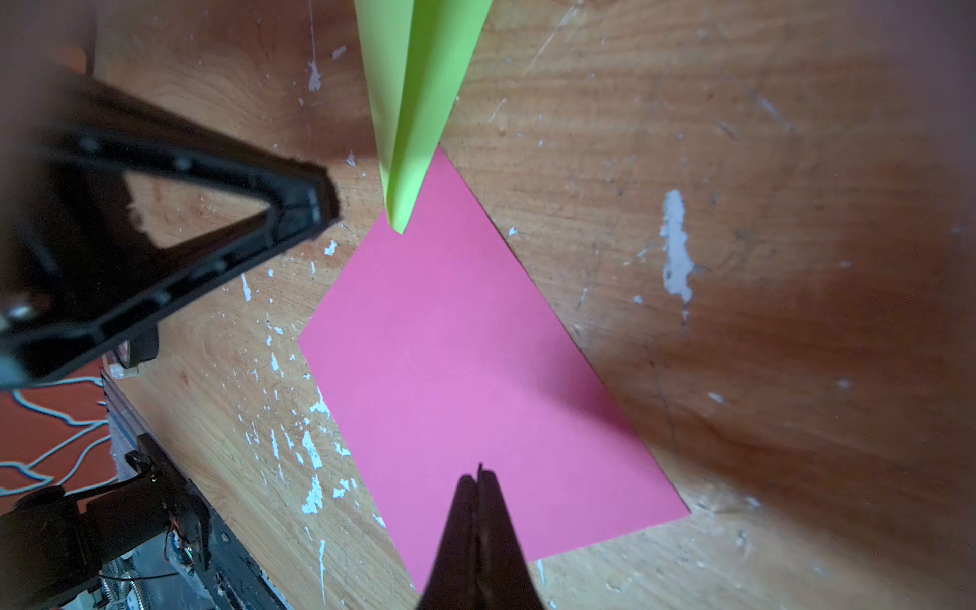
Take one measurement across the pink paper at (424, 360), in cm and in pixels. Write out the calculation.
True size: about 14.7 cm
Endpoints: (353, 254), (555, 554)
Size in the image = sqrt((555 - 353)^2 + (554 - 254)^2) = 362 px
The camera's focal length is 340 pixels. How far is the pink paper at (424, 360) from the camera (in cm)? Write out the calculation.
Distance = focal length * true size / size in the image = 340 * 14.7 / 362 = 13.8 cm
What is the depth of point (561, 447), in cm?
12.1
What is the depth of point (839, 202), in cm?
7.5
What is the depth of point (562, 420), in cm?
11.9
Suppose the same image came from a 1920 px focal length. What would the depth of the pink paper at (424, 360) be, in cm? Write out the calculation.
Distance = focal length * true size / size in the image = 1920 * 14.7 / 362 = 78.0 cm
